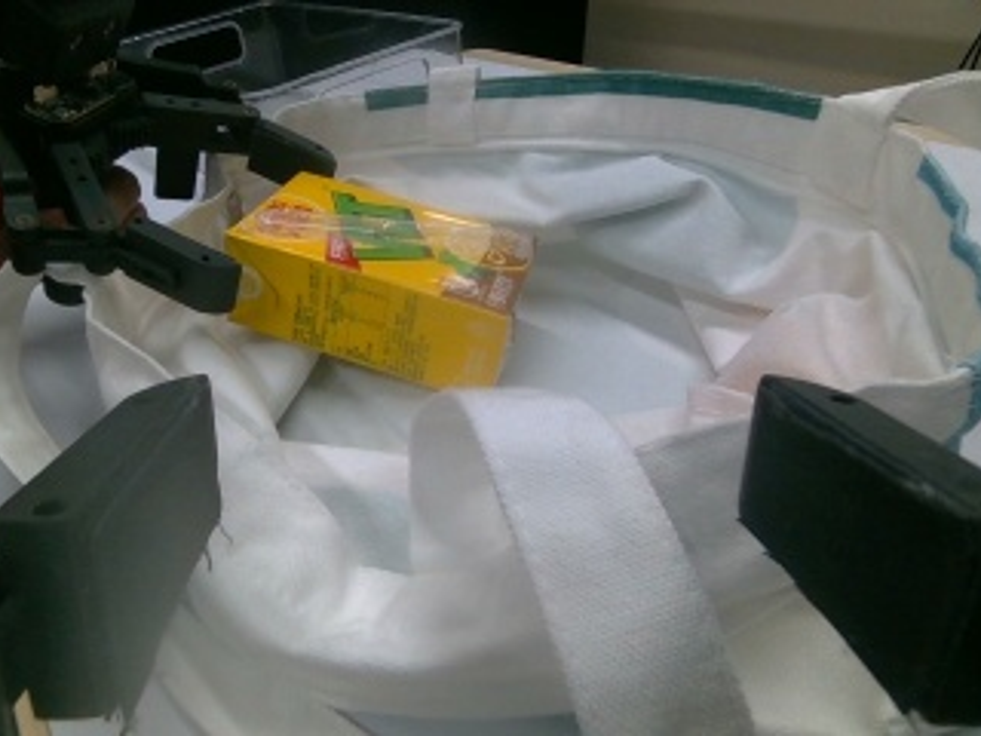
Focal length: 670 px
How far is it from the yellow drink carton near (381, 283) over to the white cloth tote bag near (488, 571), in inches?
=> 4.7
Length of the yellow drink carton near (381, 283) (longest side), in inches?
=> 4.1
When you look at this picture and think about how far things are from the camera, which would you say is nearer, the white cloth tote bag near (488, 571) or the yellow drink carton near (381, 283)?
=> white cloth tote bag
